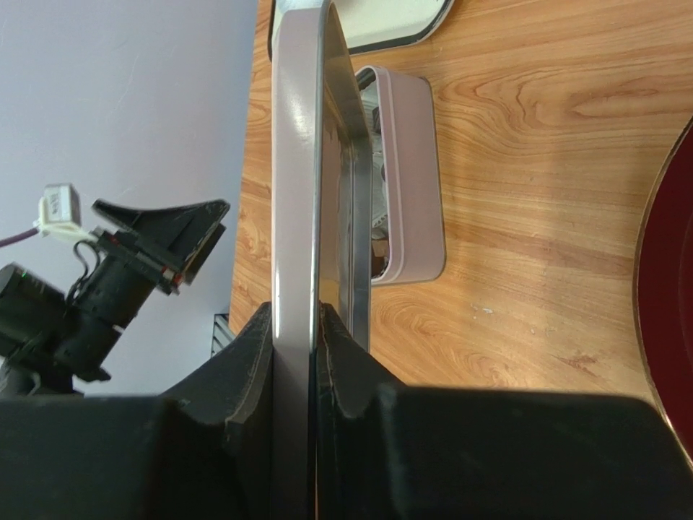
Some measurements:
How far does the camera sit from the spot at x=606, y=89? It's 0.294 m away.
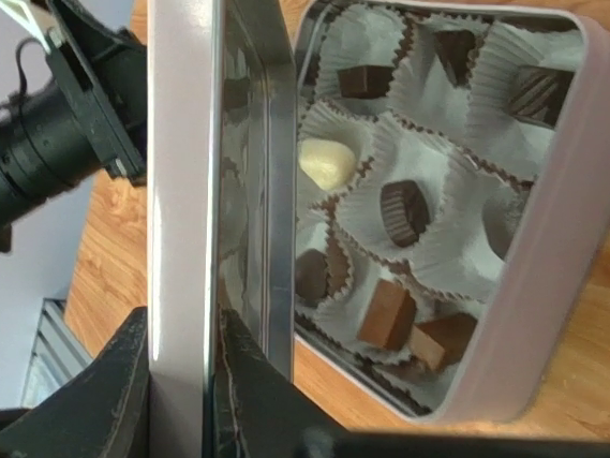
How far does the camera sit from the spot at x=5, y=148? It's 0.362 m away.
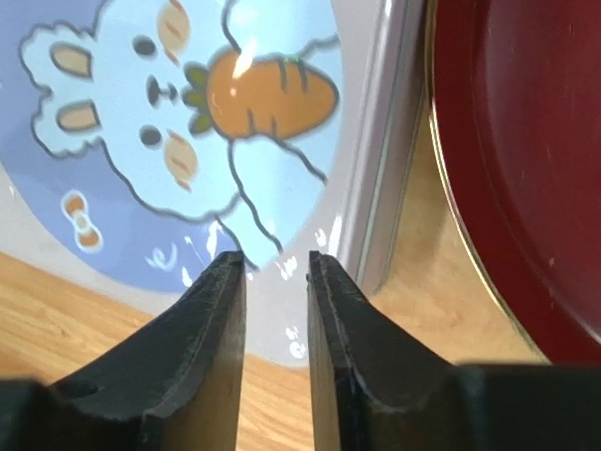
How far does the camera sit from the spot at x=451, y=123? It's 0.229 m away.
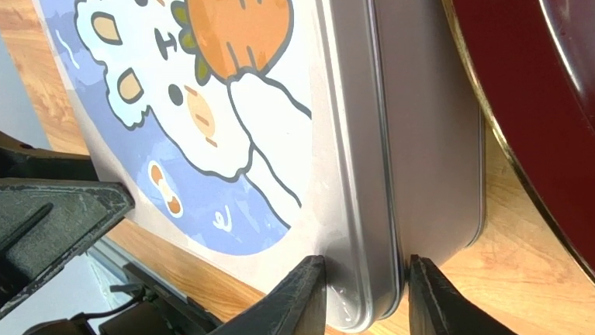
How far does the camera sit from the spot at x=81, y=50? It's 0.219 m away.
